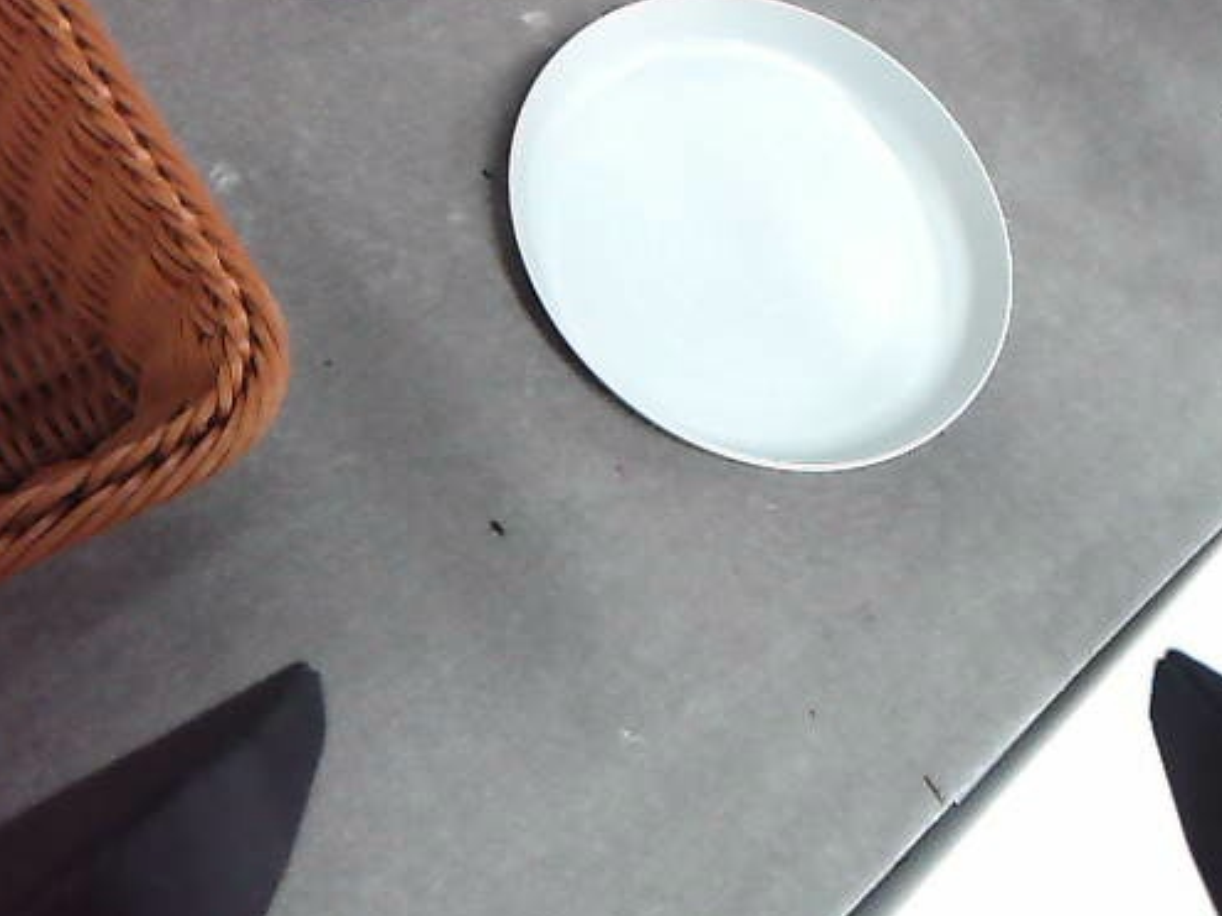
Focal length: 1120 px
Tell me how wide the white plate located at (764, 238) is. Give it in mm. about 187 mm
If I'm looking through this camera, how far away is the wicker basket located at (112, 366) in mm? about 309 mm
What's the distance from my viewpoint to the white plate located at (764, 238) in mm? about 405 mm
